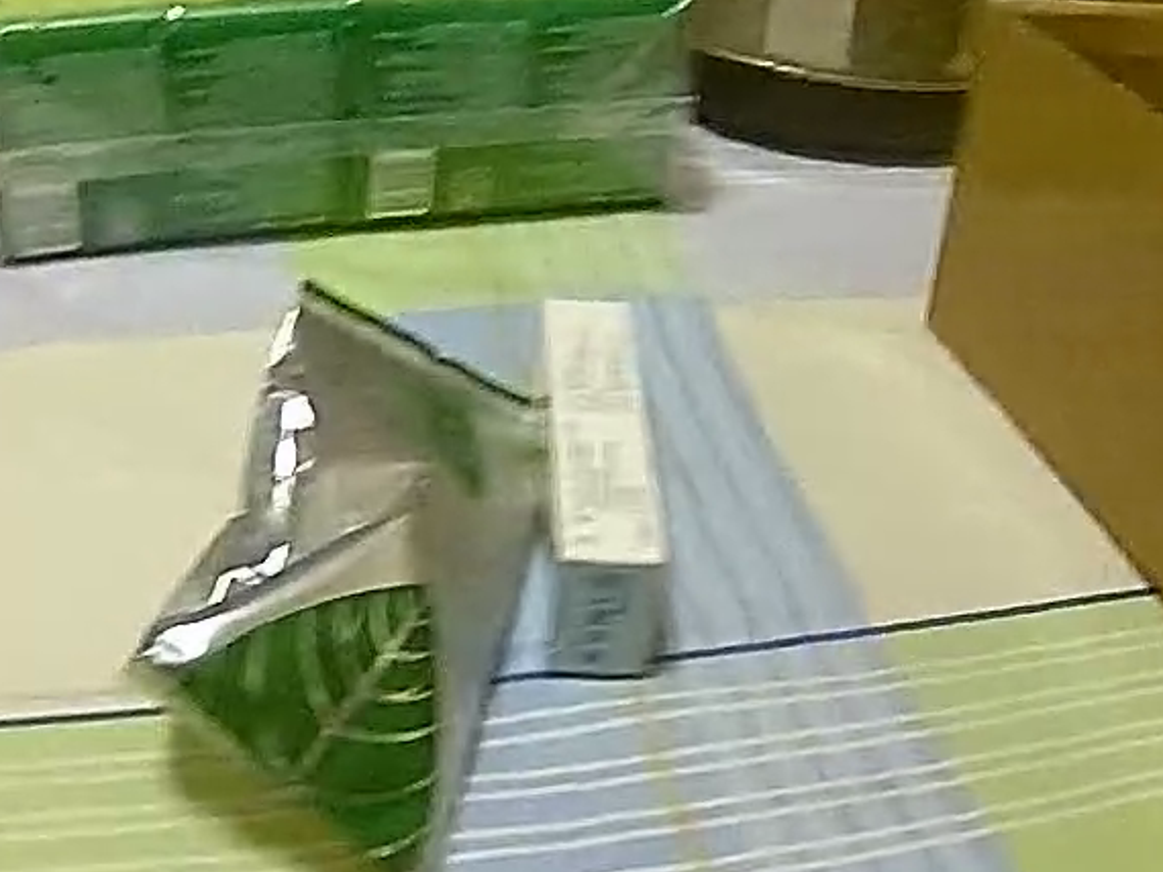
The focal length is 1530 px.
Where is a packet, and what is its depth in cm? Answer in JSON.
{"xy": [341, 617], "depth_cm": 34.5}
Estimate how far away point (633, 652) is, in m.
0.389
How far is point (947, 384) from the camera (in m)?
0.505
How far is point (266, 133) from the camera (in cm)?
53.7
